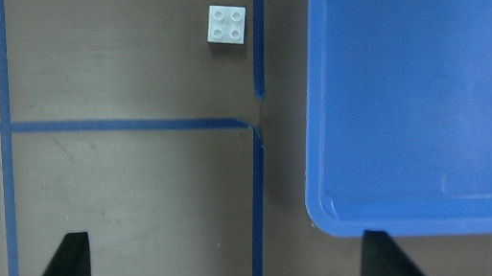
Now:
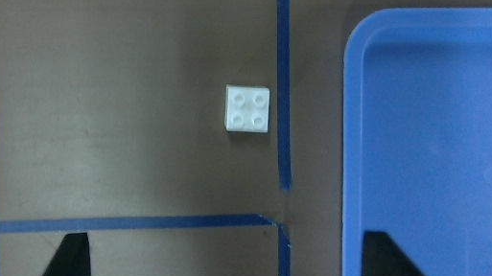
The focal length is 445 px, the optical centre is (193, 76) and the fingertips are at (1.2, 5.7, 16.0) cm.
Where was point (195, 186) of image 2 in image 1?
[181, 93]
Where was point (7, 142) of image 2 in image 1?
[19, 53]
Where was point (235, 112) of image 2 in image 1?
[215, 26]
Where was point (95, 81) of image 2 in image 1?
[95, 1]
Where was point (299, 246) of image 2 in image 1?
[271, 147]
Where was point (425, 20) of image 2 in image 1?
out of view
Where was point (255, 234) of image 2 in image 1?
[233, 136]
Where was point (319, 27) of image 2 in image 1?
out of view
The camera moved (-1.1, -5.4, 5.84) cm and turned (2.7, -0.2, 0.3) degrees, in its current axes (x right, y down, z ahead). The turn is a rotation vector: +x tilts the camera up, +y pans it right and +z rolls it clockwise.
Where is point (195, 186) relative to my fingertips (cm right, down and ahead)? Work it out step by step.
In image 1: (181, 93)
Lens distortion: small
Corrected for the turn = (181, 93) rotated by (-2.7, 0.2, -0.3) degrees = (183, 114)
Shift in y = 114 − 186 = -72 px
Pixels from centre = 114 − 76 = 38 px
Depth = (focal length × move down − pixels from centre × move ahead) ÷ shift = (445 × (-5.4) − 38 × 5.84) ÷ (-72) = (-2403 − 221.92) ÷ (-72) = -2624.92 ÷ (-72) = 36.5 cm
Right of the camera = (x − centre x) × depth ÷ focal length = (195 − 193) × 36.5 ÷ 445 = 0.2 cm
Down from the camera = (y − centre y) × depth ÷ focal length = (186 − 76) × 36.5 ÷ 445 = 9.0 cm
Offset = (right, down, depth) − fingertips = (0.2, 9.0, 36.5) − (1.2, 5.7, 16.0) = (-1.0, 3.3, 20.5) cm
If I closed now, would that point be between the fingertips? no
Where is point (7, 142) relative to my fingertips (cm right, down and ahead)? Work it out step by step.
In image 1: (19, 53)
Lens distortion: small
Corrected for the turn = (19, 53) rotated by (-2.7, 0.2, -0.3) degrees = (21, 75)
Shift in y = 75 − 142 = -67 px
Pixels from centre = 75 − 76 = -1 px
Depth = (focal length × move down − pixels from centre × move ahead) ÷ shift = (445 × (-5.4) − (-1) × 5.84) ÷ (-67) = (-2403 − (-5.84)) ÷ (-67) = -2397.16 ÷ (-67) = 35.8 cm
Right of the camera = (x − centre x) × depth ÷ focal length = (7 − 193) × 35.8 ÷ 445 = -15.0 cm
Down from the camera = (y − centre y) × depth ÷ focal length = (142 − 76) × 35.8 ÷ 445 = 5.3 cm
Offset = (right, down, depth) − fingertips = (-15.0, 5.3, 35.8) − (1.2, 5.7, 16.0) = (-16.2, -0.4, 19.8) cm
If I closed now, would that point be between the fingertips? no
